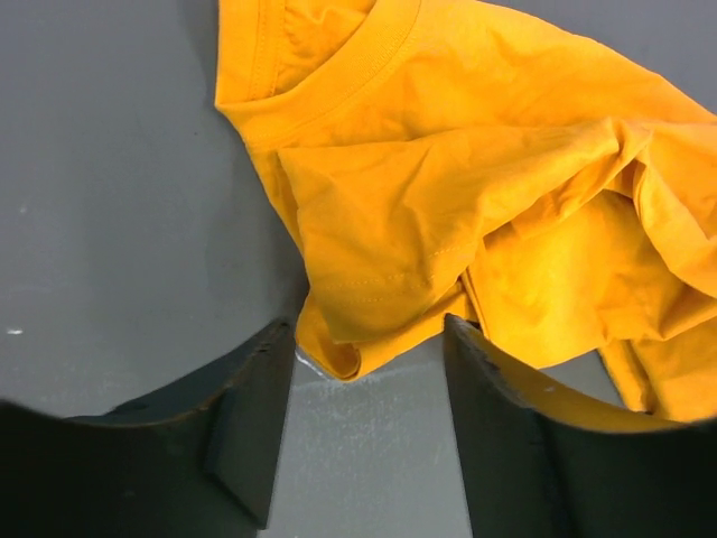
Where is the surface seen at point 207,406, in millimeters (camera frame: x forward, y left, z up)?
(74, 27, -23)

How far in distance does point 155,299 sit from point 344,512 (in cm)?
14.5

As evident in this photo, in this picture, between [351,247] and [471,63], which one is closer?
[351,247]

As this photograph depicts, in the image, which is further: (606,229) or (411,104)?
(606,229)

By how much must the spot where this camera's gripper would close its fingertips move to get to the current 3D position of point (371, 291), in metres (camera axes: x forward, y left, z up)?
(0.013, -0.002, 0.011)

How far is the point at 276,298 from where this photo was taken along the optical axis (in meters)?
0.216

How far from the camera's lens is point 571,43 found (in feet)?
0.790

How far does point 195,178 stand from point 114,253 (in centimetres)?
4.8

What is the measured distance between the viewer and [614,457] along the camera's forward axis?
0.048m

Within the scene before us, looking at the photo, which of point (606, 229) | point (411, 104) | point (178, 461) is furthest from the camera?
point (606, 229)

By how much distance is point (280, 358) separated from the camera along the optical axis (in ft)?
0.416

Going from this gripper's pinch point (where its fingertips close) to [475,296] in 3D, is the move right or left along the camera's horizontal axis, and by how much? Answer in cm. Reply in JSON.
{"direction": "right", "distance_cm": 5.2}

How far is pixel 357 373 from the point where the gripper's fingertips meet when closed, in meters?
0.040

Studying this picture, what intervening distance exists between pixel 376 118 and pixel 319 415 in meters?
0.154

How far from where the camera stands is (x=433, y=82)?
0.726ft

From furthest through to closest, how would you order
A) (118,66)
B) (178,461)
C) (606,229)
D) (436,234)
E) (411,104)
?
(606,229)
(411,104)
(118,66)
(436,234)
(178,461)

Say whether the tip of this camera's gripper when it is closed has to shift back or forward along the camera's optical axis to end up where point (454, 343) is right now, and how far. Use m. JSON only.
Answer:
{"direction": "back", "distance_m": 0.022}

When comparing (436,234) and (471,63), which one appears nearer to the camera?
(436,234)

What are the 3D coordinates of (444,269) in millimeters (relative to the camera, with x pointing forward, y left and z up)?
(159, -29, 0)

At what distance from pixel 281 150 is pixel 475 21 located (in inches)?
4.83

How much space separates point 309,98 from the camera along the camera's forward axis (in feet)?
0.663

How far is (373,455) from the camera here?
23.5 centimetres

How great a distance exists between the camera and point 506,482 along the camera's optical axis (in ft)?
0.260

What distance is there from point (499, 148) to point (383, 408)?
0.478 feet

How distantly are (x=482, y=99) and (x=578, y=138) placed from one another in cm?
7.3

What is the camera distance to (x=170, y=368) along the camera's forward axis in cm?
19.6

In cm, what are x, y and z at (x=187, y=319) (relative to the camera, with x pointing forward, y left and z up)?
(19.9, 8.1, -2.3)
